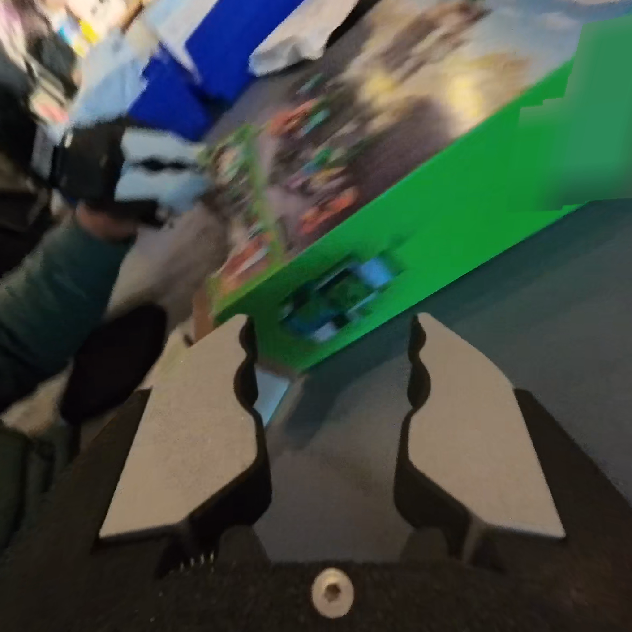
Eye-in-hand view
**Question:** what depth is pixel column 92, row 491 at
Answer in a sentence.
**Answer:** Looking through the camera, pixel column 92, row 491 is about 6.7 centimeters away.

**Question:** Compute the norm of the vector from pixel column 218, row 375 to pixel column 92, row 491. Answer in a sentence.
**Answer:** The distance from pixel column 218, row 375 to pixel column 92, row 491 is 3.7 centimeters.

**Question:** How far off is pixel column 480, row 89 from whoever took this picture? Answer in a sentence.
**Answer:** The depth of pixel column 480, row 89 is 16.9 centimeters.

